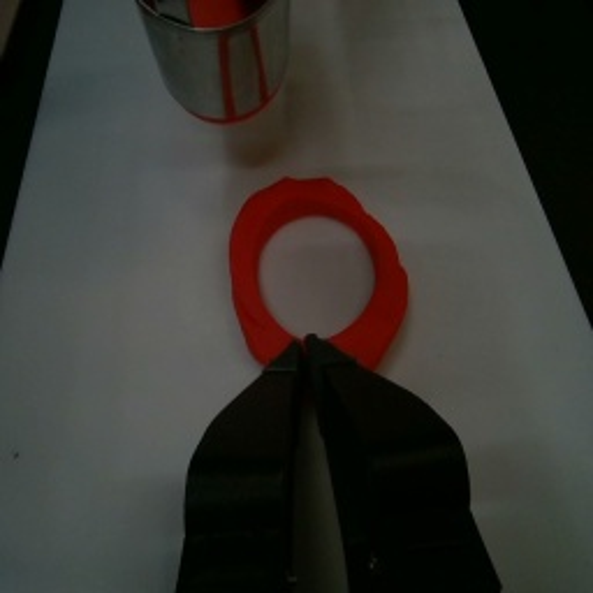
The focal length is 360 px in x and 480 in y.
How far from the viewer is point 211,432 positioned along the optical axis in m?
0.083

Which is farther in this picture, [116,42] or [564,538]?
[116,42]

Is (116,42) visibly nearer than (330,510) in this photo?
No

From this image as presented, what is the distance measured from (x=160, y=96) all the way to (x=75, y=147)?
0.164ft

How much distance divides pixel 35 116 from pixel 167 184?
8.8 cm

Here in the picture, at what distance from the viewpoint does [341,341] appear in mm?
146

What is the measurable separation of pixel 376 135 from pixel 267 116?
60 millimetres

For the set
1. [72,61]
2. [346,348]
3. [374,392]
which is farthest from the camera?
[72,61]

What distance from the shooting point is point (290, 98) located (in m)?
0.204

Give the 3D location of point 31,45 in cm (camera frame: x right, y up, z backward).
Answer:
(-16.3, 11.6, -22.0)

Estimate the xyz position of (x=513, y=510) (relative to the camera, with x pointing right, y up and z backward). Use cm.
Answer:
(8.0, -5.9, -13.3)

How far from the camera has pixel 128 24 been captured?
0.227 meters

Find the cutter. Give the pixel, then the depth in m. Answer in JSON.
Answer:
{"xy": [244, 260], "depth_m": 0.158}

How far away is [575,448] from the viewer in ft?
0.461

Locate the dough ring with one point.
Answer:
(320, 267)

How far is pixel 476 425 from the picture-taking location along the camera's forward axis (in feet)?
0.469

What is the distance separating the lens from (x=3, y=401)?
0.473 ft

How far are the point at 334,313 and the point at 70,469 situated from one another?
0.113 m

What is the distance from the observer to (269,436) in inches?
3.17
